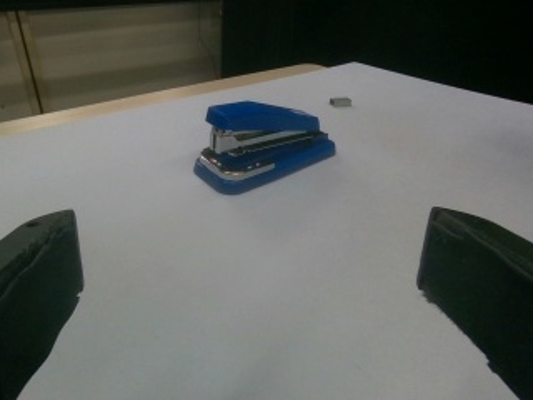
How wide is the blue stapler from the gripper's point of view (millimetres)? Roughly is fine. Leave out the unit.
65
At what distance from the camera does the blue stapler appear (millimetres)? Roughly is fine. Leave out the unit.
309
